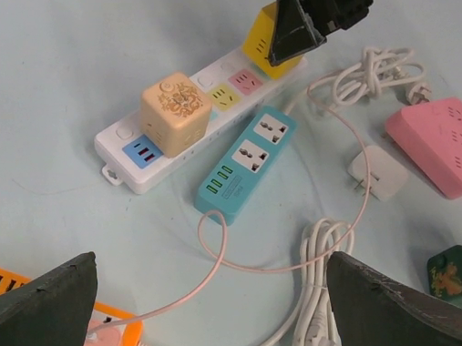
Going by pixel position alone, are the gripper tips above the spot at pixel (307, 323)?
yes
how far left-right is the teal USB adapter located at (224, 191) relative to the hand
right by 1.2 centimetres
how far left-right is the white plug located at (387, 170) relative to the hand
right by 21.8 centimetres
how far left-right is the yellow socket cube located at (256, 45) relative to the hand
right by 5.2 centimetres
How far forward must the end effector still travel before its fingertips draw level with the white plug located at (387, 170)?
about 27.4 centimetres
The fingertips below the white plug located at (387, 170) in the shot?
yes
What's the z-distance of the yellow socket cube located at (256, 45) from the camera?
about 46.8 centimetres
